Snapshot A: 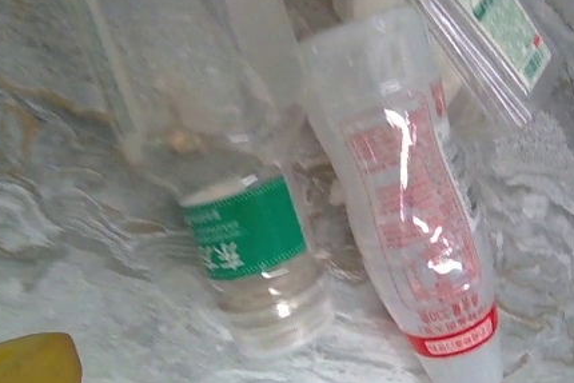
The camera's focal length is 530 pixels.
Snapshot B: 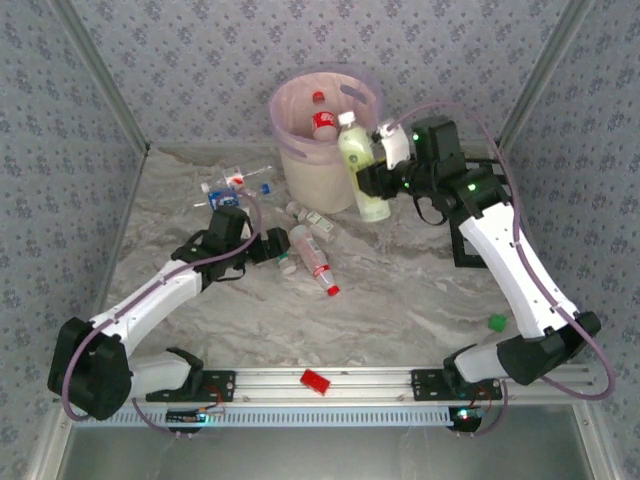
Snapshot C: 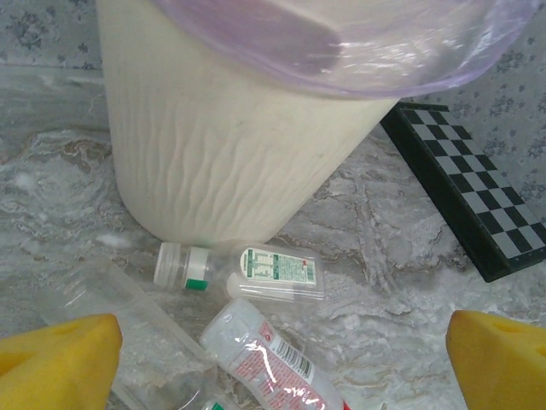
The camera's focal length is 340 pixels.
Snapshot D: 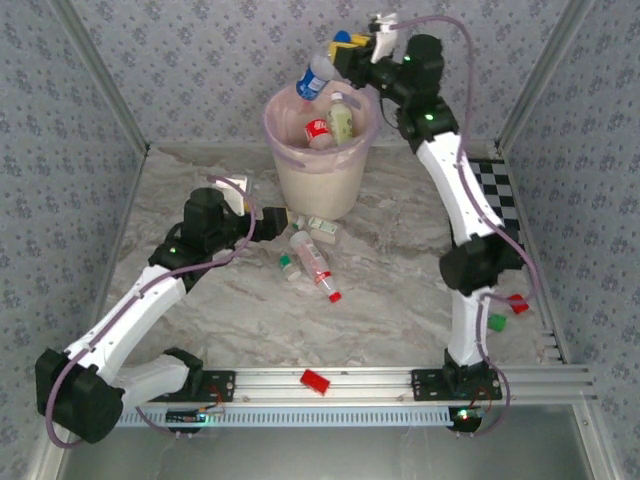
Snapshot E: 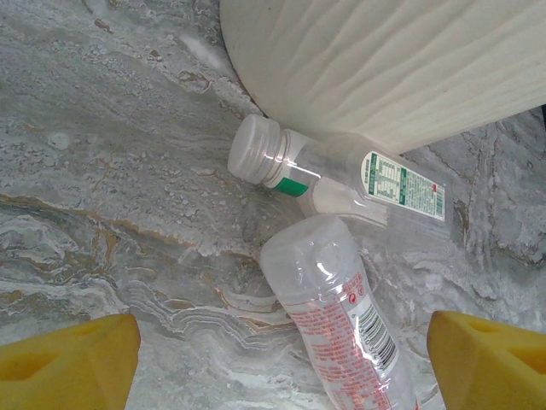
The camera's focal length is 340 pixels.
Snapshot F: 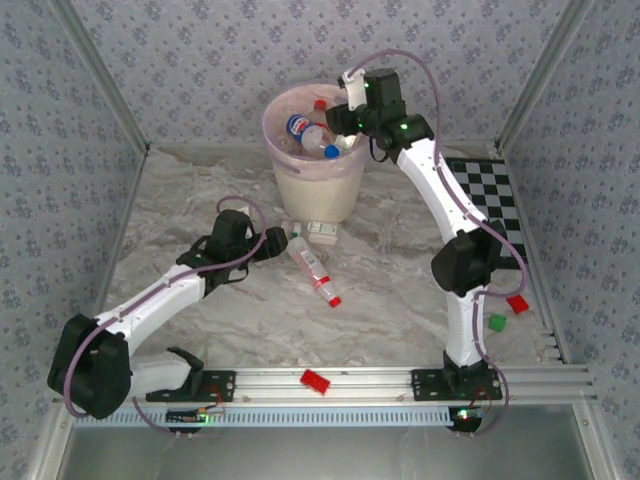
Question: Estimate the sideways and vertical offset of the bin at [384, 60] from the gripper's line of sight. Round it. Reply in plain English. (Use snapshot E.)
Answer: Roughly 5 cm to the right and 6 cm up.

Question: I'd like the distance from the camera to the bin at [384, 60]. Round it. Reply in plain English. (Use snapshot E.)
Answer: Roughly 18 cm from the viewpoint.

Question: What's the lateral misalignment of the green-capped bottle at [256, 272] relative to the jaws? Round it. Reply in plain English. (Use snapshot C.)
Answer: My estimate is 2 cm to the left.

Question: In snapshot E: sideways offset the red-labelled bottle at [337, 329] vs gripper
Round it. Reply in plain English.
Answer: Best guess: 3 cm to the right.

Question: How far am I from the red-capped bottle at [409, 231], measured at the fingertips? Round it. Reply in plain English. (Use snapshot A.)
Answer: About 11 cm straight-line.

